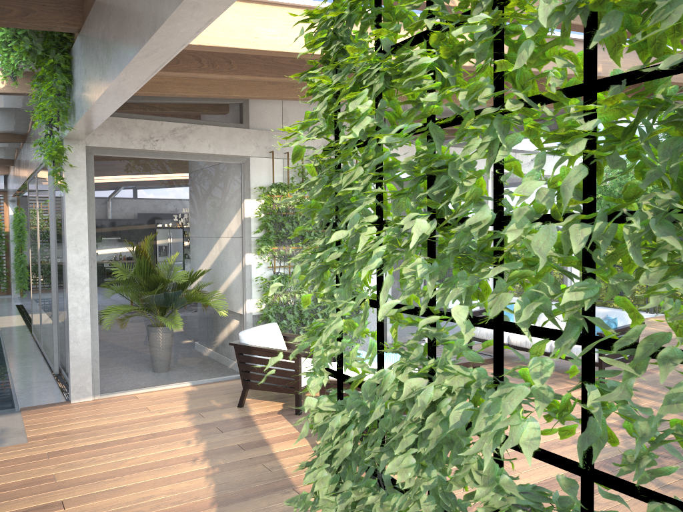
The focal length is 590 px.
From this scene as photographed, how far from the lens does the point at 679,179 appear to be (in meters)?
0.87

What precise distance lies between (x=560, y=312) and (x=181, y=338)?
6.14 metres

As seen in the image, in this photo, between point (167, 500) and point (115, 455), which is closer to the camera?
point (167, 500)

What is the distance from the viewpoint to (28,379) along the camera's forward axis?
23.8 feet

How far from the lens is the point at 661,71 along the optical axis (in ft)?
2.86

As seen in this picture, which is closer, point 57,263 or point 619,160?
point 619,160

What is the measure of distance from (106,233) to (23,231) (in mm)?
11585

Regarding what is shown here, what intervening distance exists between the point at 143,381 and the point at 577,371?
6084mm

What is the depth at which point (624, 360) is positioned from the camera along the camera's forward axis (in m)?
6.78

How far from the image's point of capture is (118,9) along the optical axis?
356 cm

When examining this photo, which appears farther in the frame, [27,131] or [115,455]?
[27,131]

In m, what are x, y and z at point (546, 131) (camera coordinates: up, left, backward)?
(0.21, -0.35, -1.01)

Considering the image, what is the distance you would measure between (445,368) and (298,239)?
20.1 ft

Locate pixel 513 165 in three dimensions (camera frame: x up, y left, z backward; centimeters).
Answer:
(18, -33, -115)

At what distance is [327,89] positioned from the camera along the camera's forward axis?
4.96 feet

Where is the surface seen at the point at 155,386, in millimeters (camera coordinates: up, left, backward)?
(-1454, 2079, -6595)

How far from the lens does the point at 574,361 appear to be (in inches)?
44.8

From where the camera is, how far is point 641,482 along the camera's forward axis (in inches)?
35.1

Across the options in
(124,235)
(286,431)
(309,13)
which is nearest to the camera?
(309,13)

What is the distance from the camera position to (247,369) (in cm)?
583

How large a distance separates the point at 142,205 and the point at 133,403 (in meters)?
2.11

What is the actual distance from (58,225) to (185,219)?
1912 millimetres

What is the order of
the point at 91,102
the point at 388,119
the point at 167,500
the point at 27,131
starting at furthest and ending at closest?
the point at 27,131 → the point at 91,102 → the point at 167,500 → the point at 388,119
